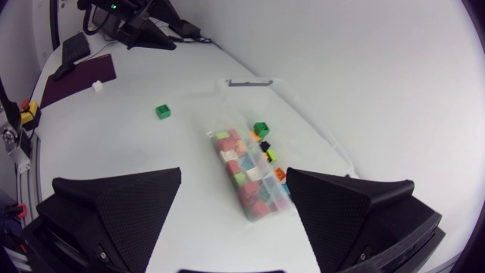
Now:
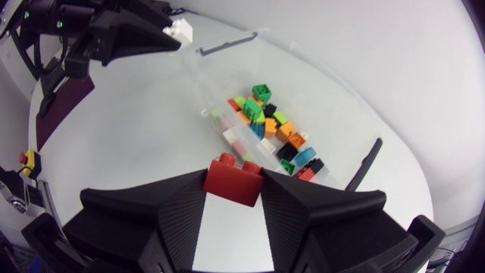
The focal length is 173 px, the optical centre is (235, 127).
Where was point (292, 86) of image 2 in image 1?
[287, 130]
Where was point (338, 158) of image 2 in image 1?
hidden
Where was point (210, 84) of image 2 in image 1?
[233, 108]
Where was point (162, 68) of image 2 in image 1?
[181, 86]
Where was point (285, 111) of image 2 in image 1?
[276, 150]
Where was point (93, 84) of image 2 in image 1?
[115, 75]
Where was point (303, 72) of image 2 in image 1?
[298, 120]
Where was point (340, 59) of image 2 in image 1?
[331, 119]
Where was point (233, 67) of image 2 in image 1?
[245, 103]
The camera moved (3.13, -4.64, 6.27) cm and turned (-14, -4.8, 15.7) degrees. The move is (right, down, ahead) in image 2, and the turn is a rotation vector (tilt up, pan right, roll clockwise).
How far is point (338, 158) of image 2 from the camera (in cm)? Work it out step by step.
Same point in image 1: hidden, so can't triangulate
Depth ≈ 27.2 cm
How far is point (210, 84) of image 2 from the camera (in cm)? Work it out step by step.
Same point in image 1: (233, 108)
Lens distortion: small
Without the rotation = (233, 108) rotated by (14, 4.8, -15.7) degrees = (236, 63)
Parallax in x = 236 − 210 = 26 px
Pixels from centre = 236 − 235 = 1 px
Depth = (focal length × move right − pixels from centre × move ahead) ÷ parallax = (173 × 3.13 − 1 × 6.27) ÷ 26 = (541.49 − 6.27) ÷ 26 = 535.22 ÷ 26 = 20.6 cm
